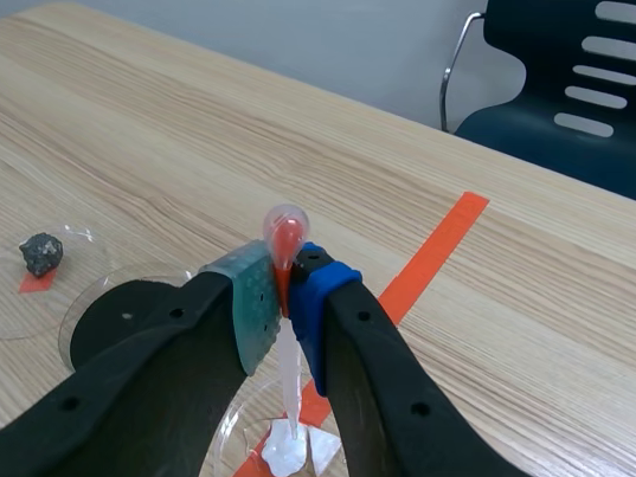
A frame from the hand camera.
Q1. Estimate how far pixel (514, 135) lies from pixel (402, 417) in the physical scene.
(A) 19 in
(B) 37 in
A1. B

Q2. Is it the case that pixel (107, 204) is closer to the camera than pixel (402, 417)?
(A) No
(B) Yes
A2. A

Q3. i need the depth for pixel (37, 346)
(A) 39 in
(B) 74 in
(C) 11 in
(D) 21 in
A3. C

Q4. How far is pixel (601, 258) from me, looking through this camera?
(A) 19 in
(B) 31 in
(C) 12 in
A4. C

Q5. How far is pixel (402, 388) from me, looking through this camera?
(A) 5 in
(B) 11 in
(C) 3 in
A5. C

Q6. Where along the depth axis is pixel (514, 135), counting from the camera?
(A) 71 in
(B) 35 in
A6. B

